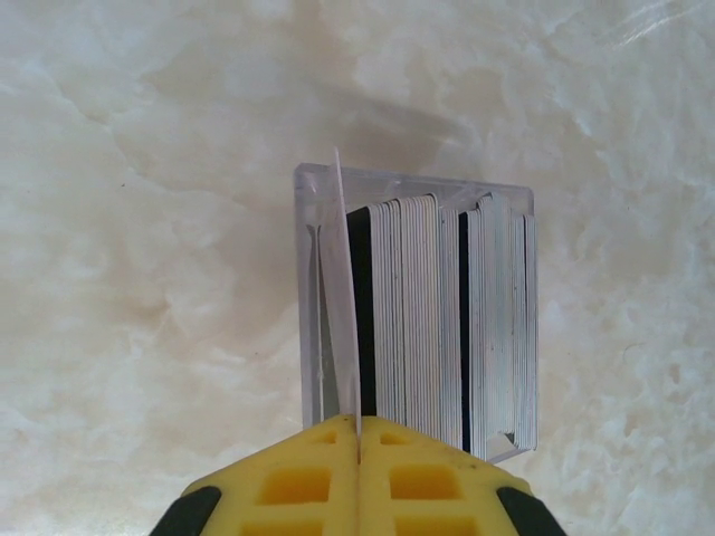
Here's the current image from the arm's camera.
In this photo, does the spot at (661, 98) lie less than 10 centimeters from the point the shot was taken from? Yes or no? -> No
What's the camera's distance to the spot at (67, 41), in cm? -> 15.2 centimeters
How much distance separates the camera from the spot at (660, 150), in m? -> 0.269 meters
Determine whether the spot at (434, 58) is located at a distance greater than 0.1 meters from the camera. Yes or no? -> Yes
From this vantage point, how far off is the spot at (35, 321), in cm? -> 14.9 centimeters
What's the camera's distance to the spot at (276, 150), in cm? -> 18.0 centimeters
